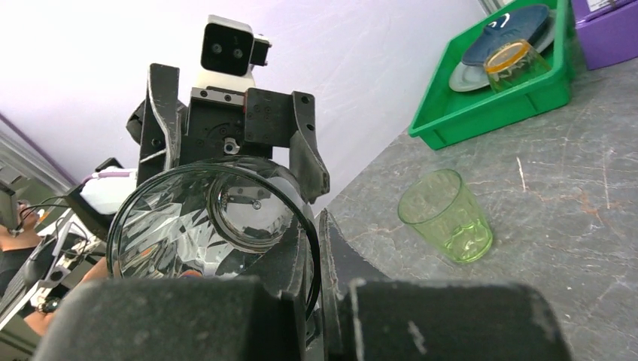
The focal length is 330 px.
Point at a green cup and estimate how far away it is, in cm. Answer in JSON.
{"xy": [439, 210], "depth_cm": 36.8}
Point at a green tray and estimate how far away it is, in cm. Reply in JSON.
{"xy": [457, 116], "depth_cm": 51.4}
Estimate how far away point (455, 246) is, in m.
0.36
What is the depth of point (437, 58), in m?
0.81
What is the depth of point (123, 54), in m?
0.67
